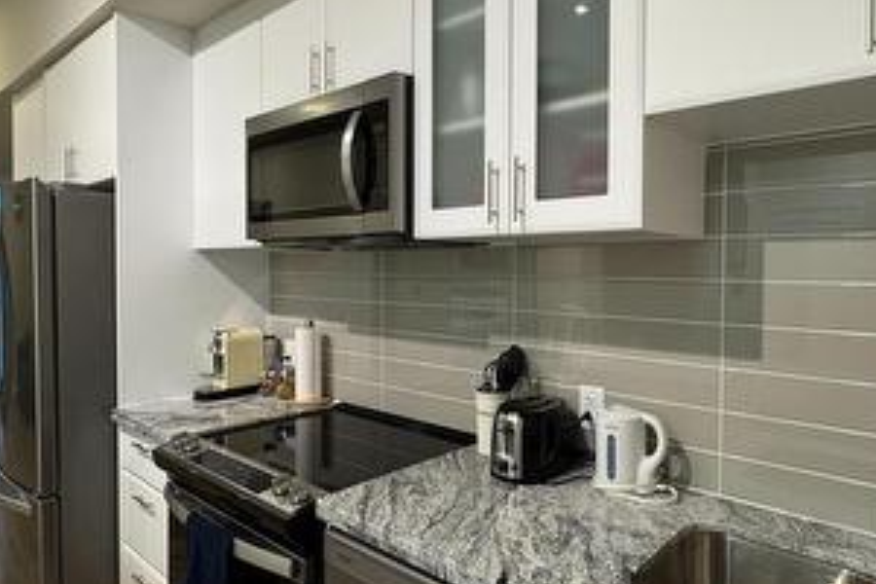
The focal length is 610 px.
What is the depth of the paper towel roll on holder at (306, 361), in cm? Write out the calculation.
Edge pixels: (307, 320), (306, 403)
Actual size ≈ 30.2 cm
Size in pixels = √((307 - 306)² + (403 - 320)²) = 83 px
Depth = focal length × actual size / size in pixels = 610 × 30.2 / 83 = 222.0 cm
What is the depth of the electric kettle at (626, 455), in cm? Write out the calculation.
Edge pixels: (630, 407), (630, 492)
Actual size ≈ 18.7 cm
Size in pixels = 492 - 407 = 85 px
Depth = focal length × actual size / size in pixels = 610 × 18.7 / 85 = 134.2 cm
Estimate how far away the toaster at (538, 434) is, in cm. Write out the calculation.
Edge pixels: (490, 442), (586, 442)
Actual size ≈ 22.0 cm
Size in pixels = 586 - 490 = 96 px
Depth = focal length × actual size / size in pixels = 610 × 22.0 / 96 = 139.8 cm
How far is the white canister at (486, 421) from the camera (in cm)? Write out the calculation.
Edge pixels: (500, 392), (479, 453)
Actual size ≈ 16.6 cm
Size in pixels = √((500 - 479)² + (453 - 392)²) = 65 px
Depth = focal length × actual size / size in pixels = 610 × 16.6 / 65 = 155.8 cm
